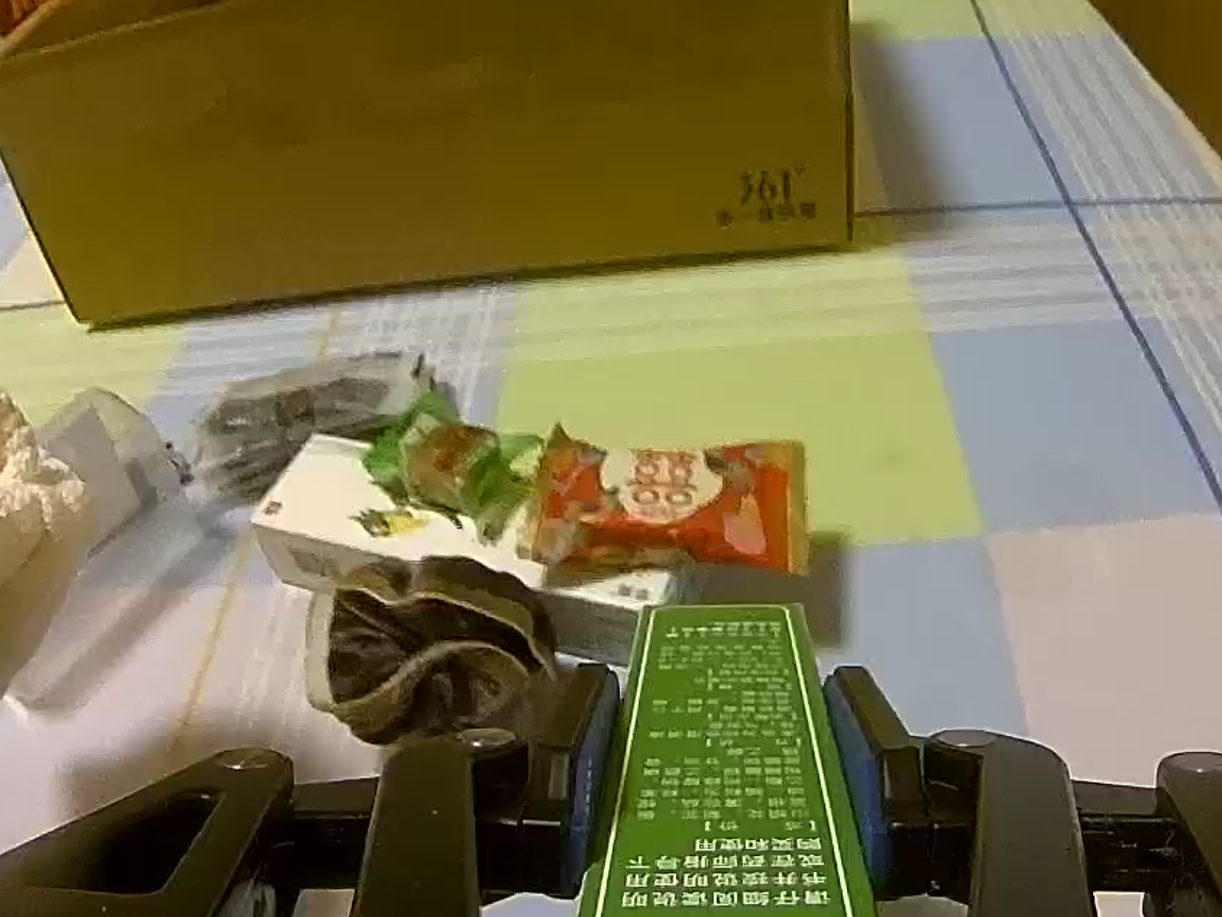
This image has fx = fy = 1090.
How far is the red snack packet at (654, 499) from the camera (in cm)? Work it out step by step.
Actual size ~ 6.8 cm
Edges: (532, 495), (804, 506)
Size in the image = sqrt((804 - 532)**2 + (506 - 495)**2) = 272 px
Distance from the camera = focal length * actual size / size in the image = 1090 * 6.8 / 272 = 27.2 cm
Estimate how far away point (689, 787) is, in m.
0.102
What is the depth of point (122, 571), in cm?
31.4
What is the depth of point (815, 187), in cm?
39.4
